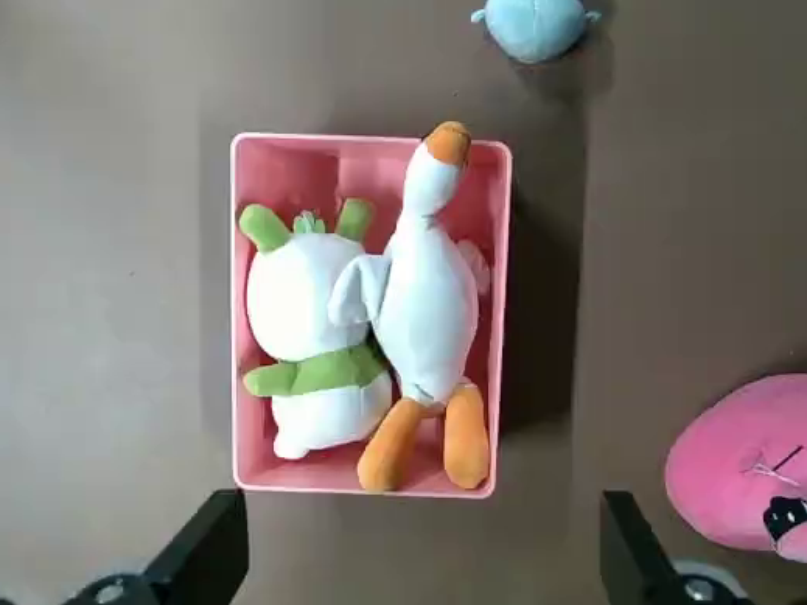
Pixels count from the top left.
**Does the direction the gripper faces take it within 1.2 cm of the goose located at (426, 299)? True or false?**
false

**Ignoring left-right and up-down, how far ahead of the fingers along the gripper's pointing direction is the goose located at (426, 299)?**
about 38.1 cm

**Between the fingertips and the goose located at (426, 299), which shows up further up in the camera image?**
the goose located at (426, 299)

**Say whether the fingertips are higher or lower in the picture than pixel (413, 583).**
higher

